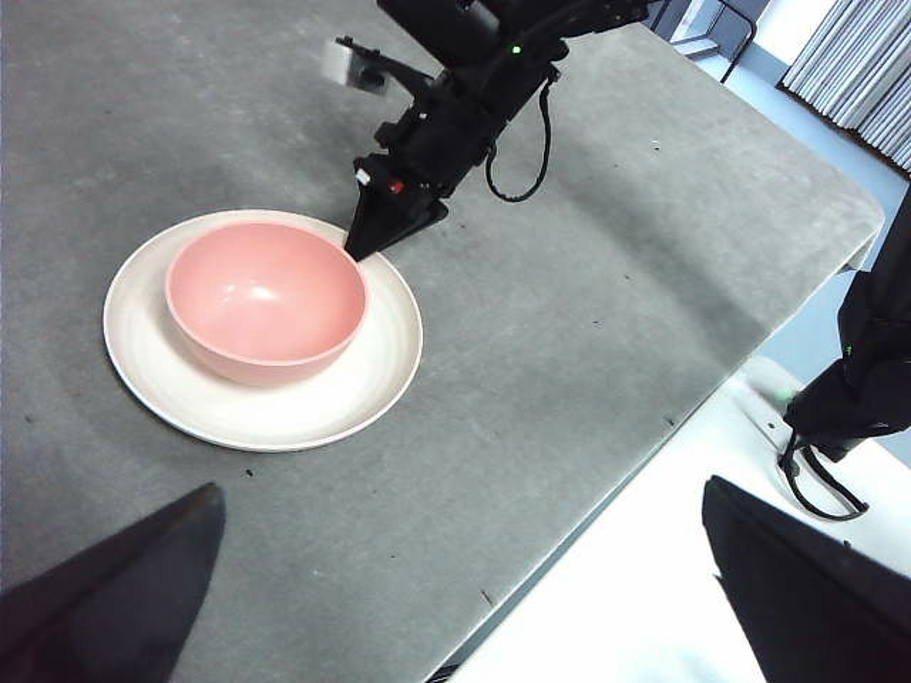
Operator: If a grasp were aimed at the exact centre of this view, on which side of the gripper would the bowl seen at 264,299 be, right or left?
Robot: left
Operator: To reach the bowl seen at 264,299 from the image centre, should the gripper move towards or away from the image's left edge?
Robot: towards
